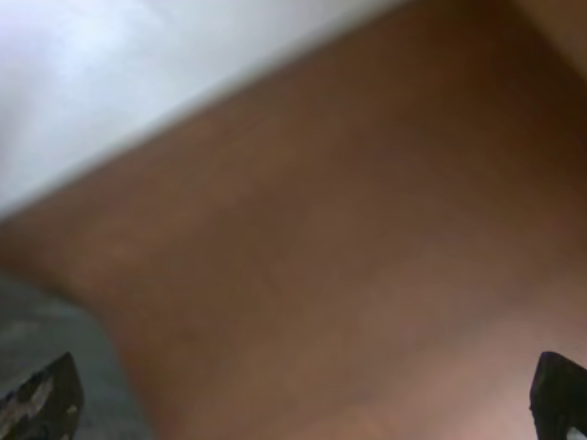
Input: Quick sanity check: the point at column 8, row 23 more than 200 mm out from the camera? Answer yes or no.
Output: yes
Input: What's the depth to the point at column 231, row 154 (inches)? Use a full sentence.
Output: From the viewpoint of this photo, the point at column 231, row 154 is 22.4 in away.
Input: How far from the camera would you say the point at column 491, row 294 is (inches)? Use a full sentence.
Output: The range from the camera to the point at column 491, row 294 is 18.7 in.
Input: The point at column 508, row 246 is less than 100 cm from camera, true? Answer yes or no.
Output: yes
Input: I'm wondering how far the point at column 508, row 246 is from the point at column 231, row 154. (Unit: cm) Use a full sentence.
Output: In the real scene, the point at column 231, row 154 and the point at column 508, row 246 are separated by 35.7 cm, point to point.
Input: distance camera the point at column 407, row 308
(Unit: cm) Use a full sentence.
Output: The estimated depth of the point at column 407, row 308 from the camera is 48.4 cm.
